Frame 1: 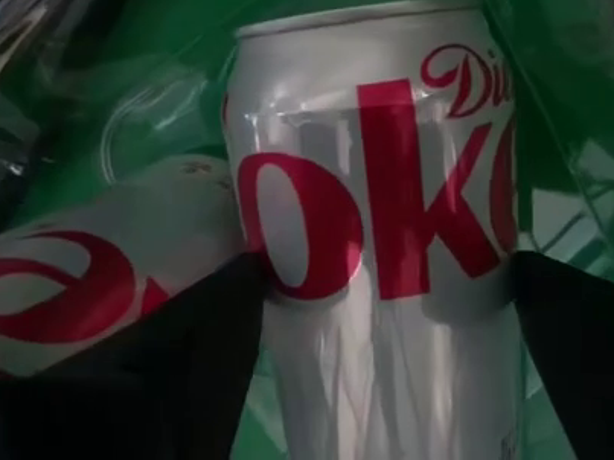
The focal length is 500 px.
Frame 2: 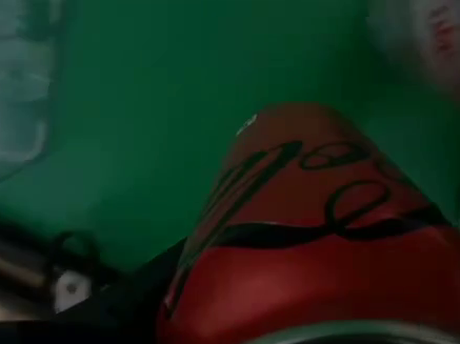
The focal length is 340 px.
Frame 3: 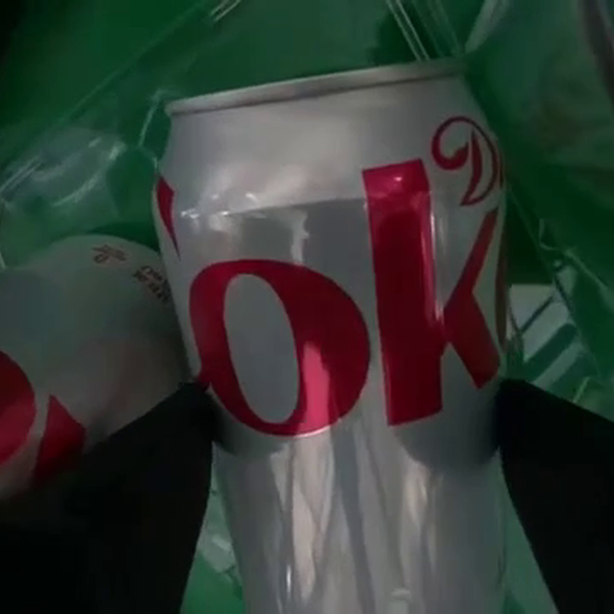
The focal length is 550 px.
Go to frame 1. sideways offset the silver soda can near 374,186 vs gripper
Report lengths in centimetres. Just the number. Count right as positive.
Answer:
-0.4
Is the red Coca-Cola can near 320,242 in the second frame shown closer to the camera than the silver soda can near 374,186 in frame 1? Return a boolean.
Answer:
true
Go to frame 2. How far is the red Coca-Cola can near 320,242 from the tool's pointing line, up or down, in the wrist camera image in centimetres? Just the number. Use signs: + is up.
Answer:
+2.7
